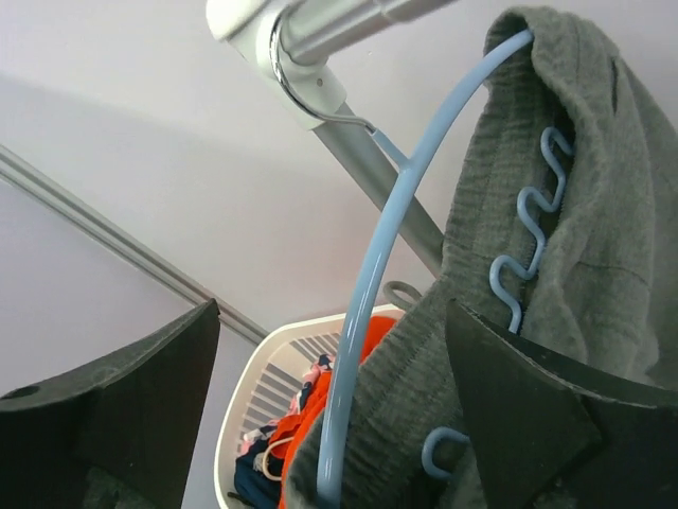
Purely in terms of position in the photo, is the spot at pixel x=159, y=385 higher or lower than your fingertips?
lower

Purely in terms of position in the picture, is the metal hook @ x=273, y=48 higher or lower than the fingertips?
higher

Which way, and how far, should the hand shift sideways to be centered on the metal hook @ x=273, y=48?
left: 2.1 cm

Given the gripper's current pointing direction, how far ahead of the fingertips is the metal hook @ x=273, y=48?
7.7 cm

